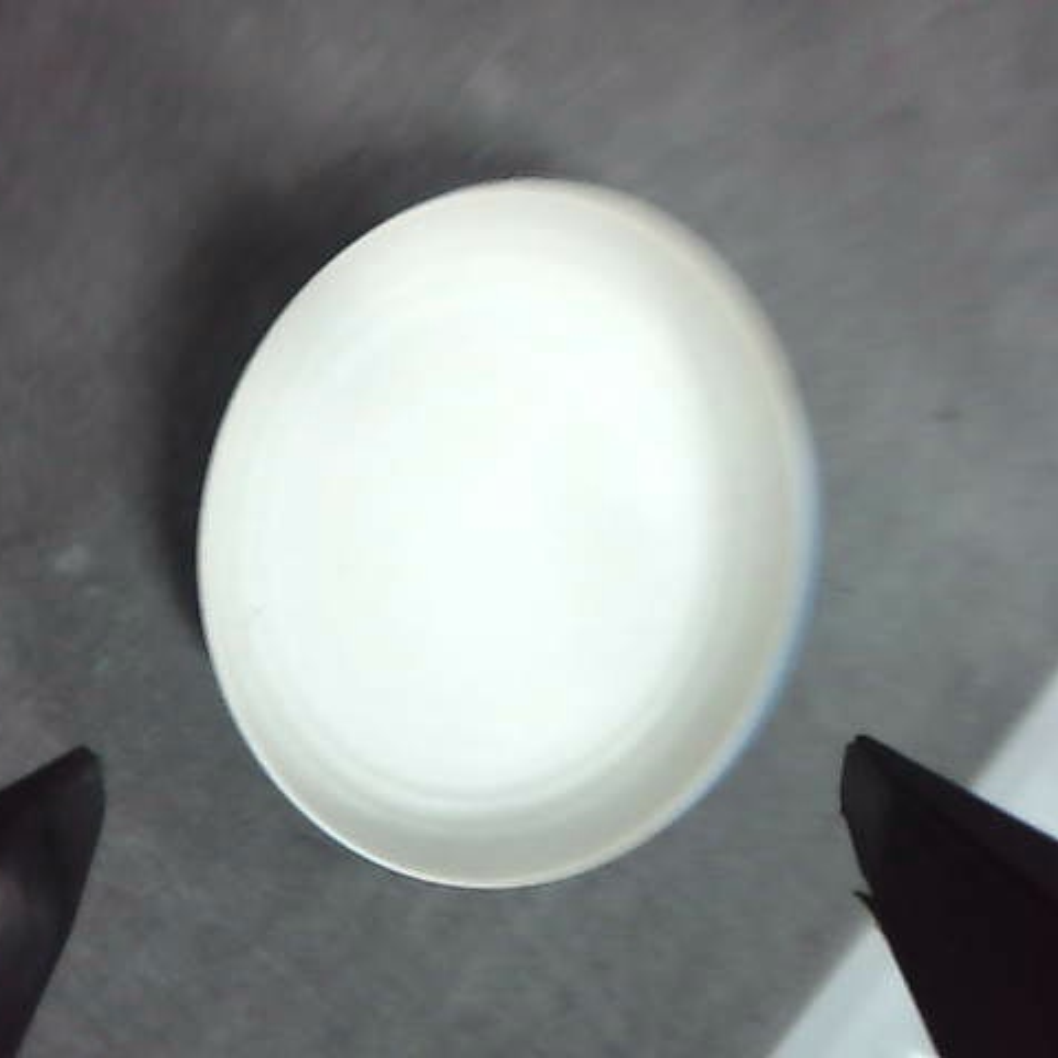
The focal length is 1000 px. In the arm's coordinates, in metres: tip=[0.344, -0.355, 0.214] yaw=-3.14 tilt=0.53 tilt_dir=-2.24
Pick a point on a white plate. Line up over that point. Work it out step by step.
White plate: pixel (508, 556)
Spot straight below the gripper: (274, 663)
Offset right in the image ≈ 0.076 m
Offset up in the image ≈ 0.031 m
Image right, in the arm's axes = (cos(yaw), sin(yaw)) = (cos(-3.14), sin(-3.14)) = (-1.000, -0.002)
Image up, in the arm's axes = (-sin(yaw), cos(yaw)) = (0.002, -1.000)
Move = offset right * image right + offset up * image up = 0.076 * (-1.000, -0.002) + 0.031 * (0.002, -1.000) = (-0.076, -0.031) m
Goal = tip + move = (0.344, -0.355) + (-0.076, -0.031) = (0.268, -0.386) m
Distance to move = sqrt((-0.076)^2 + (-0.031)^2) = 0.082 m
Already lined up (within 0.02 m)? 0.082 >= 0.02, so no
